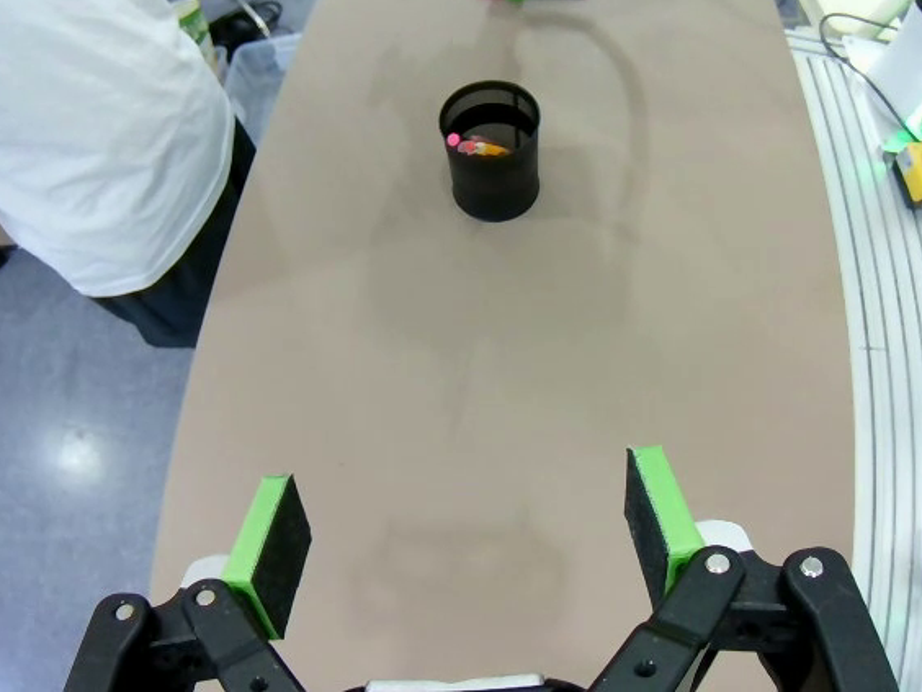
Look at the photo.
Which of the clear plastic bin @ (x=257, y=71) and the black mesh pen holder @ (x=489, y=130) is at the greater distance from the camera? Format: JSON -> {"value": "clear plastic bin"}
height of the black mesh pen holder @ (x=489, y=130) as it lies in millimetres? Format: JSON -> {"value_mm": 110}
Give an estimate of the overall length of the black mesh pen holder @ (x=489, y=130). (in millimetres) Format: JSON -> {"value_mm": 124}
